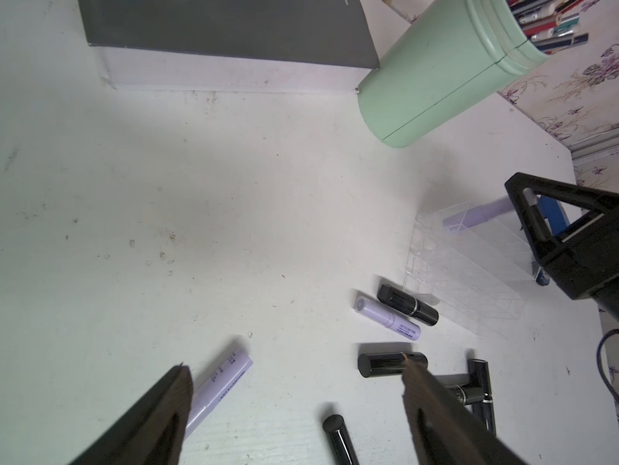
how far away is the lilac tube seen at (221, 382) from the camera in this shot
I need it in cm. 18.9
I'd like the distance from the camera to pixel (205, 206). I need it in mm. 219
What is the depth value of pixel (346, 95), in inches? 12.7
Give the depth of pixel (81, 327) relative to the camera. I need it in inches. 6.6
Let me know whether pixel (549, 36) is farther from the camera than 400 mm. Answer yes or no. no
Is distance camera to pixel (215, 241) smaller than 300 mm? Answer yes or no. yes
